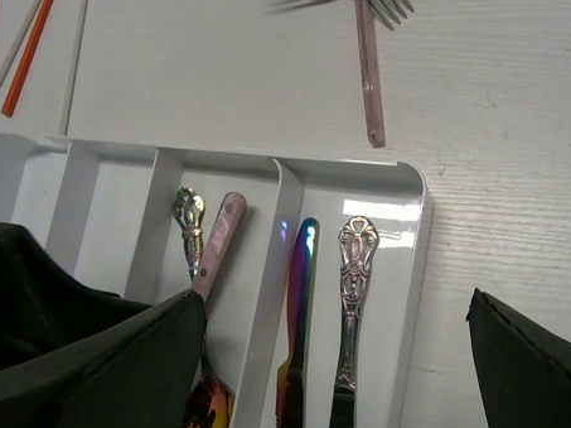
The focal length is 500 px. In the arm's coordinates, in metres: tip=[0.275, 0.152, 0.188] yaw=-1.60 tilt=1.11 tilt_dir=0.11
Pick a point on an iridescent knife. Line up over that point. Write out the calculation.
Iridescent knife: pixel (290, 379)
Spot straight below the gripper: (422, 329)
Gap right in the image: about -0.086 m
Gap up in the image: about -0.033 m
Image right, in the arm's axes = (cos(yaw), sin(yaw)) = (cos(-1.60), sin(-1.60)) = (-0.029, -1.000)
Image up, in the arm's axes = (-sin(yaw), cos(yaw)) = (1.000, -0.029)
Move = gap right * image right + gap up * image up = -0.086 * (-0.029, -1.000) + (-0.033) * (1.000, -0.029) = (-0.031, 0.087) m
Goal = tip + move = (0.275, 0.152) + (-0.031, 0.087) = (0.244, 0.239) m
Length of the move = sqrt((-0.031)^2 + 0.087^2) = 0.092 m
Already lined up (within 0.02 m)? 0.092 >= 0.02, so no
